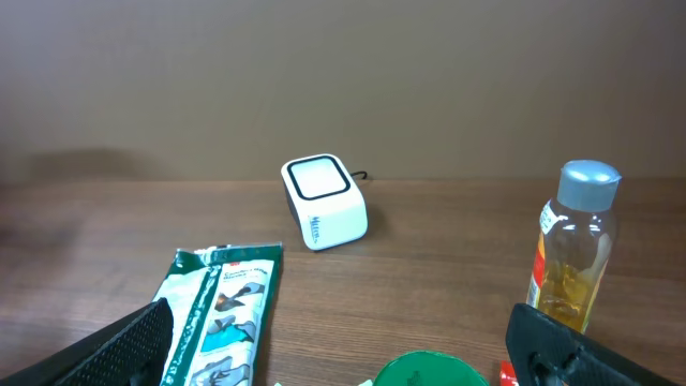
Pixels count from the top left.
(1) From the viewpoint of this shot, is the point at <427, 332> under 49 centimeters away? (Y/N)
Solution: Y
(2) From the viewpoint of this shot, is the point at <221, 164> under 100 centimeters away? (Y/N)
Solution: Y
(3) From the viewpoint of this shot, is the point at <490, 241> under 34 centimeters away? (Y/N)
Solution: N
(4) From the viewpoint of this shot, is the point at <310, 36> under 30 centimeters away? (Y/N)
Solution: N
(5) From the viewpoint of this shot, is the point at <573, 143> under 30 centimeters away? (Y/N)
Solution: N
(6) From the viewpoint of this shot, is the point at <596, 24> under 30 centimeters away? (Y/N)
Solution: N
